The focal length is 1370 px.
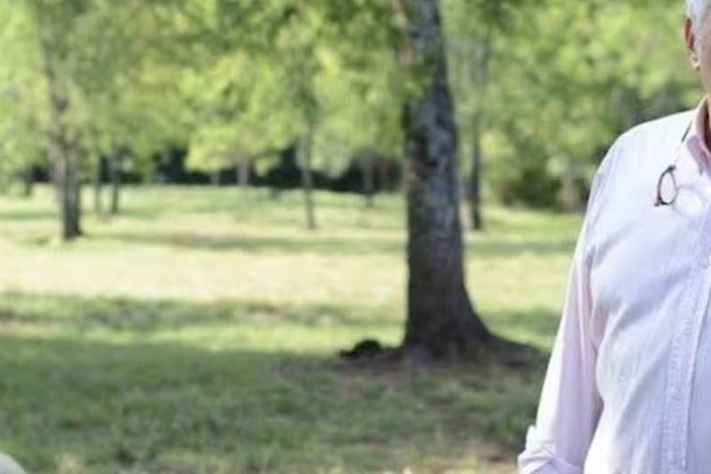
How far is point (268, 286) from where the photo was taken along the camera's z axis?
25908 millimetres

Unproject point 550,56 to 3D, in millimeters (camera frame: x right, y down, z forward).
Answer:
(5093, -4714, 35834)

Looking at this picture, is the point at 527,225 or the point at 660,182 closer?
the point at 660,182

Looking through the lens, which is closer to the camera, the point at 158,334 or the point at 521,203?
the point at 158,334

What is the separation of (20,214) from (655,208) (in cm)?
5606

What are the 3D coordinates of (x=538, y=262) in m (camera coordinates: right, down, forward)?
(4.42, 0.62, 33.22)

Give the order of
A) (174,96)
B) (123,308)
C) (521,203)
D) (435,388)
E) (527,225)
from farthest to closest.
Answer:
(521,203)
(527,225)
(174,96)
(123,308)
(435,388)

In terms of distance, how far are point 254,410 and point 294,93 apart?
4427mm

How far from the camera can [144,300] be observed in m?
22.8

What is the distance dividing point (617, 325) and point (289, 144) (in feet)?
224

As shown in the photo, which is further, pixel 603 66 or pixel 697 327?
pixel 603 66

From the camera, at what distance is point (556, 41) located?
34.8m

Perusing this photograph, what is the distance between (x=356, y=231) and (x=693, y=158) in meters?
43.3

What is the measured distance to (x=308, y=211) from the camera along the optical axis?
4682 centimetres

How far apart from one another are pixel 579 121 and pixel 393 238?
36.9ft

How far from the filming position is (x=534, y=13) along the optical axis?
73.6ft

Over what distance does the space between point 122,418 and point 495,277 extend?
57.4 ft

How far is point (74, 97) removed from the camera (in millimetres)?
38968

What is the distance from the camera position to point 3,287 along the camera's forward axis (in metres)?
25.0

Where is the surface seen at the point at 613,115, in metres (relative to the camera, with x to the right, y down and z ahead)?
(9.80, -4.63, 52.40)

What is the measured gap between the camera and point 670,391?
260 centimetres

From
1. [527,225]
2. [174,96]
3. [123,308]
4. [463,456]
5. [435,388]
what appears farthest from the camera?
[527,225]

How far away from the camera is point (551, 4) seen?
1880 cm
